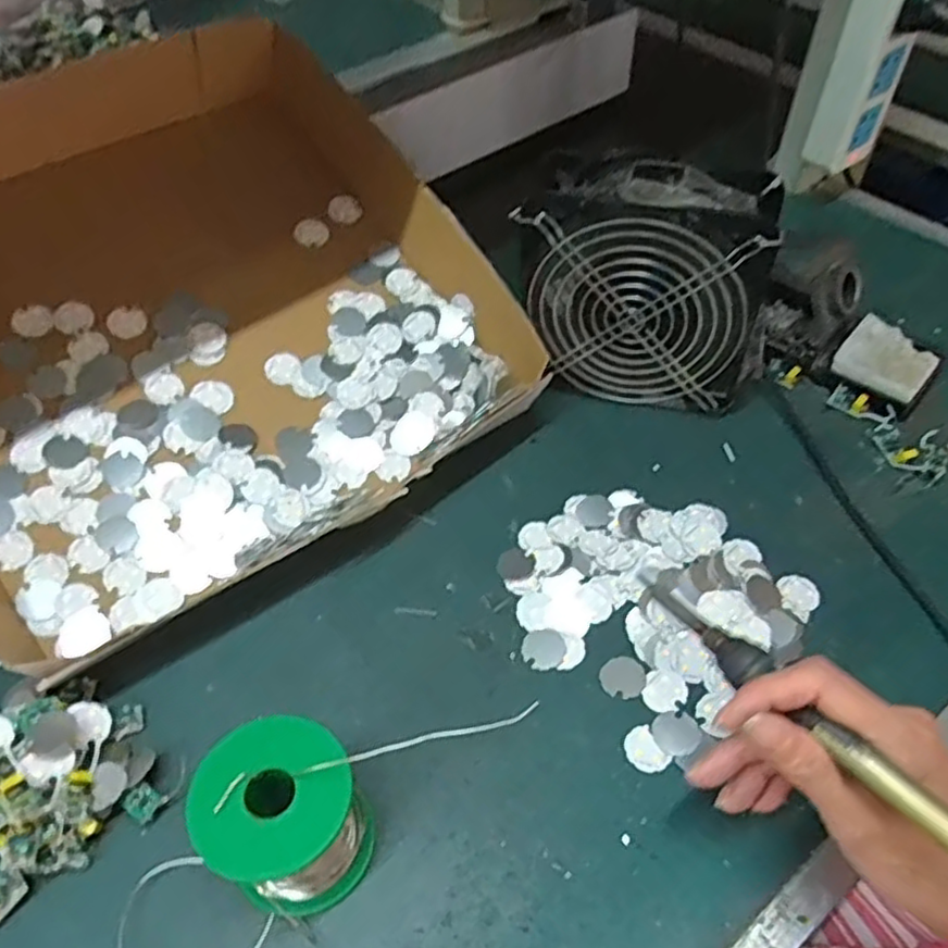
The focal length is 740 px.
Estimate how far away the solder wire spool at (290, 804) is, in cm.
34.4
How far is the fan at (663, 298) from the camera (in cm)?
49.3
